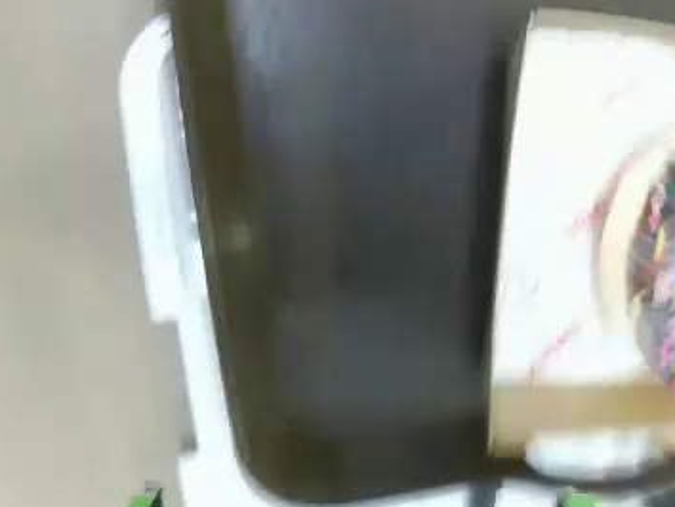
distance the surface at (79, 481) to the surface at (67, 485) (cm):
1.0
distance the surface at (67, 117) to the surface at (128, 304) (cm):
12.2
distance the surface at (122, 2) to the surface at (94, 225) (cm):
13.6
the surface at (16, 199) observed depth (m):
0.393
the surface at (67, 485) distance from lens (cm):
44.0
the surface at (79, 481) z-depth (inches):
17.3
